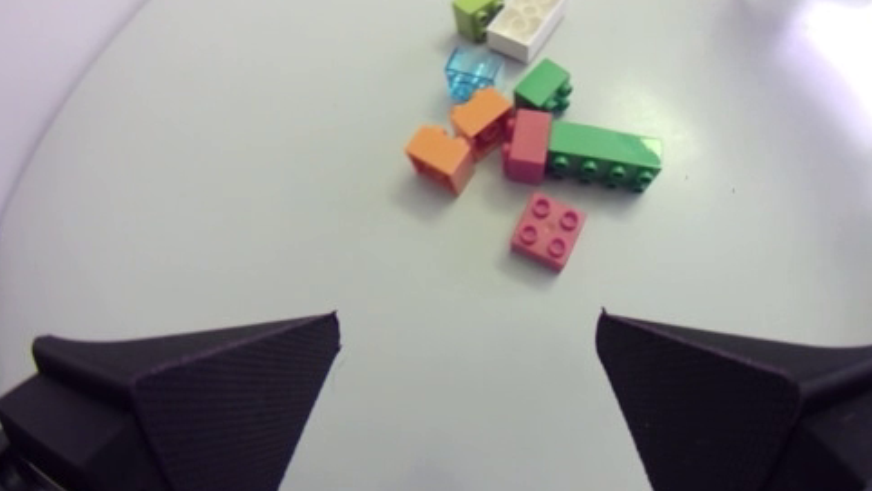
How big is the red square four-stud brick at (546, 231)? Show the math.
Physical size ≈ 3.3 cm
Opposite edges: (533, 259), (560, 204)
Apparent size = √((560 - 533)² + (259 - 204)²) = 61 px
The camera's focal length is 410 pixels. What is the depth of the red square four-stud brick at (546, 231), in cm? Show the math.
Depth = focal length × physical size / apparent size = 410 × 3.3 / 61 = 22.2 cm
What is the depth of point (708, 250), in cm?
21.4
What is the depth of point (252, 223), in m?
0.25
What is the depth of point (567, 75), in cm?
22.4
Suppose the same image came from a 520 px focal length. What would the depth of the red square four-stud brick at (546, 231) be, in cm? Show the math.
Depth = focal length × physical size / apparent size = 520 × 3.3 / 61 = 28.1 cm
